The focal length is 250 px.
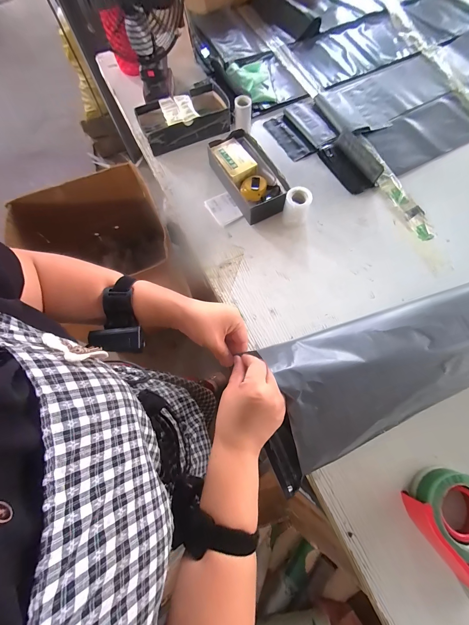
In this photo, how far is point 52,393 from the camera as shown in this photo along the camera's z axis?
0.184 meters

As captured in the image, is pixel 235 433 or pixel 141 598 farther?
pixel 235 433

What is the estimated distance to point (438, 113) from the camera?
66.3cm

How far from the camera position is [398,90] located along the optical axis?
683mm

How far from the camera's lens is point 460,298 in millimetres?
369

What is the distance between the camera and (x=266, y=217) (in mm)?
573

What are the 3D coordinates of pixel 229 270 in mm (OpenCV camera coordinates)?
(-11, -90, 539)

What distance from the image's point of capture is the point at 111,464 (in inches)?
7.88

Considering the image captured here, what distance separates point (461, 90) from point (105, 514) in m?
1.149

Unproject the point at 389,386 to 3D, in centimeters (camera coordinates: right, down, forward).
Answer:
(21.2, 10.1, 34.4)

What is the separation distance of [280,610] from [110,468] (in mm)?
1038

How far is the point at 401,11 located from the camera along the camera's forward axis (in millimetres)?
802

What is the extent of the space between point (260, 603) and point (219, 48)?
5.651 ft

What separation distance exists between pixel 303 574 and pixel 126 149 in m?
2.359

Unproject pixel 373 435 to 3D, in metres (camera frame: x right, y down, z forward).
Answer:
(0.217, 0.192, 0.393)

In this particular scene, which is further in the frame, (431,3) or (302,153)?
(431,3)

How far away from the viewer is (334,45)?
0.757 meters

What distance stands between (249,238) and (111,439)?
18.26 inches

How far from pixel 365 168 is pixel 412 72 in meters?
0.410

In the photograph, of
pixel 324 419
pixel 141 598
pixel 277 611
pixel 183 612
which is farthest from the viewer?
pixel 277 611

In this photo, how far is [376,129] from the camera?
0.646m

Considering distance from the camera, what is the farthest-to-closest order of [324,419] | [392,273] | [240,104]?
[240,104], [392,273], [324,419]

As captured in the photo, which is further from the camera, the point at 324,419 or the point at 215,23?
the point at 215,23
